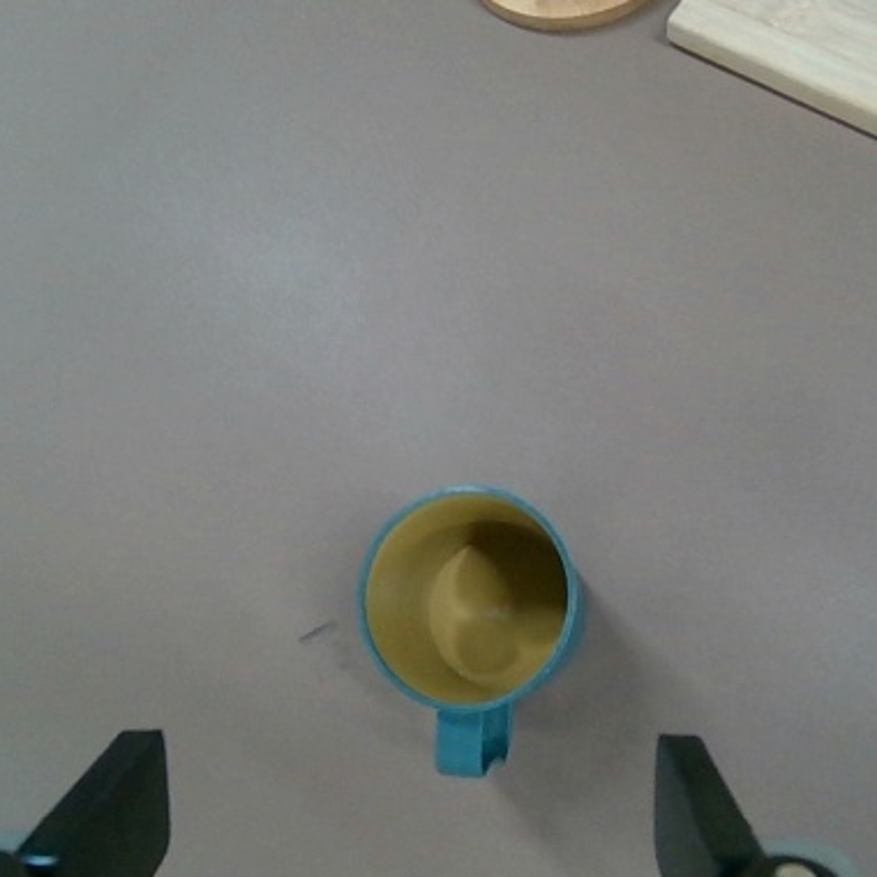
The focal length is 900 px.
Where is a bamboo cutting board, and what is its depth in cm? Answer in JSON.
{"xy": [811, 3], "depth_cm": 45.0}
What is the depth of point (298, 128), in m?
0.514
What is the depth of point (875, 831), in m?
0.368
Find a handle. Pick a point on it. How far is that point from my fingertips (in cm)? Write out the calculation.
Where the fingertips would meet: at (410, 791), depth ≈ 16.4 cm
Handle: at (471, 741), depth ≈ 33.0 cm
Forward = object depth − fingertip depth = 33.0 − 16.4 = 16.6 cm
Right of the fingertips ≈ 1.2 cm
Down from the fingertips ≈ 4.5 cm
Distance = √(forward² + right² + down²) = √(16.6² + 1.2² + 4.5²) = 17.2 cm
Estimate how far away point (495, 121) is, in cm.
48.9
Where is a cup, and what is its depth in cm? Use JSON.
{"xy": [471, 587], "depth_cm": 42.8}
